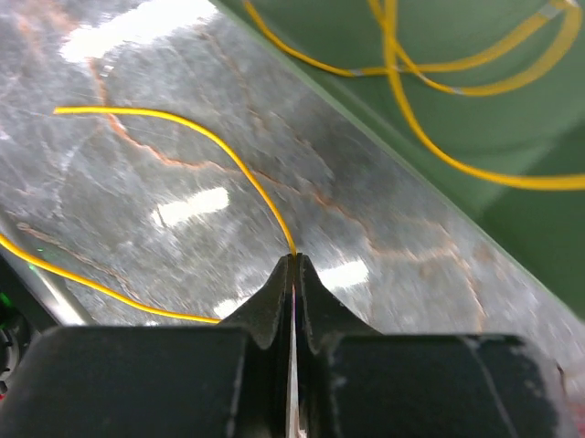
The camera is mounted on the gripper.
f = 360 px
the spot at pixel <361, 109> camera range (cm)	13
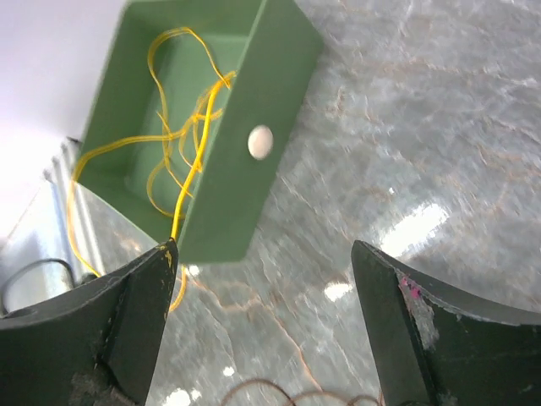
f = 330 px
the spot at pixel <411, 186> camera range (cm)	20
